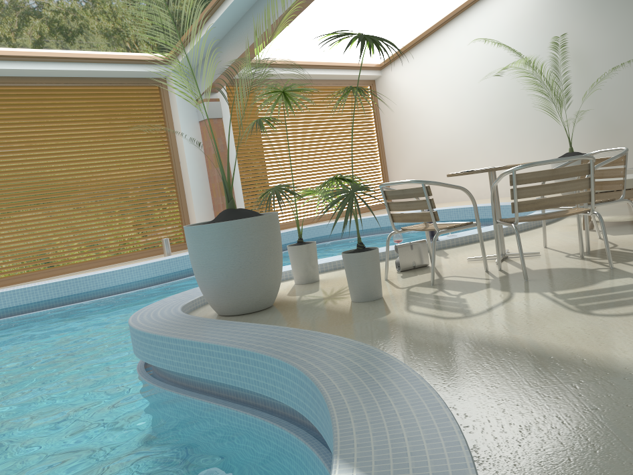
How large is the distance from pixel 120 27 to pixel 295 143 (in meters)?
9.73

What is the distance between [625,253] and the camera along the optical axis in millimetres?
4136

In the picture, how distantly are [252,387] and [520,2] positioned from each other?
33.9 ft

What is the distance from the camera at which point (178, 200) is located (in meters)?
10.4

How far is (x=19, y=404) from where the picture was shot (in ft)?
12.0

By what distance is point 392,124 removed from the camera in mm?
13613

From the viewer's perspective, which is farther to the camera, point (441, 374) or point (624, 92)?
point (624, 92)

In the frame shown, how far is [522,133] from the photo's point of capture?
11.3 m

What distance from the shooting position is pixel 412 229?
4.47 m

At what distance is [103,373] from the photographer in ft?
13.3

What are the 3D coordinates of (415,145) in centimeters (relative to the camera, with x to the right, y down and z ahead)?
(221, -206, 1321)

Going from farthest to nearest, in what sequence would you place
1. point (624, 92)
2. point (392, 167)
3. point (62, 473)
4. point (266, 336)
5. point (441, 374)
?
point (392, 167)
point (624, 92)
point (266, 336)
point (62, 473)
point (441, 374)

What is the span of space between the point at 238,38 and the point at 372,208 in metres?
5.59

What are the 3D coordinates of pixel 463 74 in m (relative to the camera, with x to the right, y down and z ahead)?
(2.99, -3.31, 12.01)

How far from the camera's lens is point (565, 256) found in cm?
436

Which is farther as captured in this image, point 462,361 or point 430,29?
point 430,29

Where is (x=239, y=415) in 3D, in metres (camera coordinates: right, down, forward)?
(-0.37, 0.86, 2.91)

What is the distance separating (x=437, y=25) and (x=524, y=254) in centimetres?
877

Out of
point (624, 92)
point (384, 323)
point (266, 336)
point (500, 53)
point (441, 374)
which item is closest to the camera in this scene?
point (441, 374)

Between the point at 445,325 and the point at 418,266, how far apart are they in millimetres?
1881

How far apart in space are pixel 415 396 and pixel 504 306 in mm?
1466

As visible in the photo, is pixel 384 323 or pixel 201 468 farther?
pixel 384 323

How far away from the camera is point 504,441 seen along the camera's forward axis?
1.68 meters
